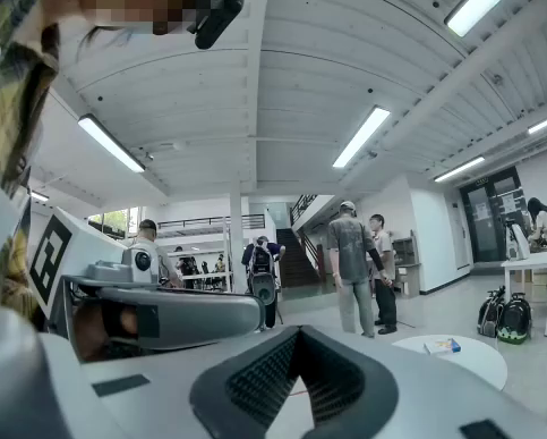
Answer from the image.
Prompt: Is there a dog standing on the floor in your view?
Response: No, I don't see a dog on the floor.

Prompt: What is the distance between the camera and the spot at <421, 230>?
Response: 9.4 feet

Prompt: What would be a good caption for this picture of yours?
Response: People gather in a spacious white workshop, seen from behind a robot gripper.

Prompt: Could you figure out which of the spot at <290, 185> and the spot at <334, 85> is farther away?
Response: The spot at <290, 185>

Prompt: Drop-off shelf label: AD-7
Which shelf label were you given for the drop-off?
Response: The drop-off shelf label is AD-7.

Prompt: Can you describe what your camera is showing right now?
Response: I see a bright indoor space with a white beamed ceiling and long lights, several people standing around, a staircase at the back, a round white table on the right, and gripper parts up close.

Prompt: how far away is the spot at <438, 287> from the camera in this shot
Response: 8.4 feet

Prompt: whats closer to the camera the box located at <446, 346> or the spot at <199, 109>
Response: The box located at <446, 346>

